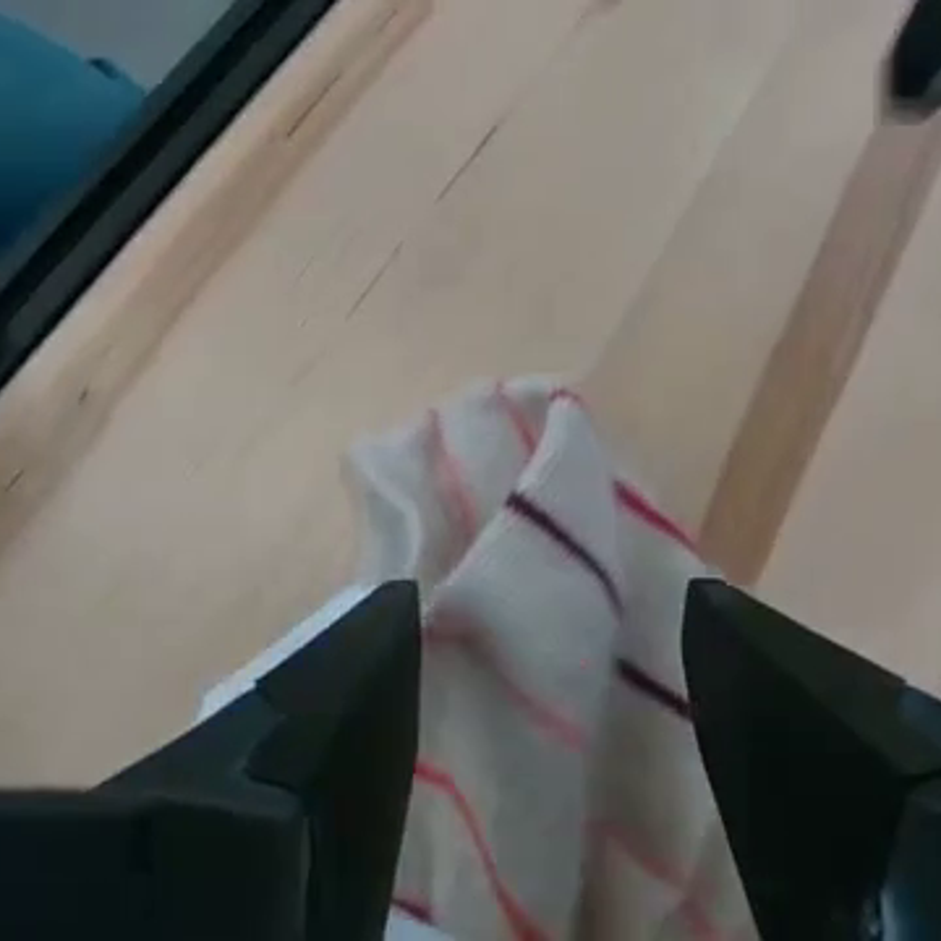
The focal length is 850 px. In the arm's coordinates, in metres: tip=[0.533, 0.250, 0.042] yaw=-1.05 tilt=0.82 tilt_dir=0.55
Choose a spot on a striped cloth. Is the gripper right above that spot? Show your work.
Striped cloth: at (563, 837)
Spot straight below the gripper: (542, 650)
Offset right in the picture ≈ 0.002 m
Offset up in the picture ≈ -0.024 m
Picture right, in the arm's axes = (cos(yaw), sin(yaw)) = (cos(-1.05), sin(-1.05)) = (0.498, -0.867)
Picture up, in the arm's axes = (-sin(yaw), cos(yaw)) = (0.867, 0.498)
Move = offset right · picture right + offset up · picture up = 0.002 · (0.498, -0.867) + (-0.024) · (0.867, 0.498) = (-0.020, -0.014) m
New position = tip + move = (0.533, 0.250) + (-0.020, -0.014) = (0.513, 0.236) m
Length of the move = √((-0.020)² + (-0.014)²) = 0.024 m
Lined up (within 0.02 m)? 0.024 ≥ 0.02, so no
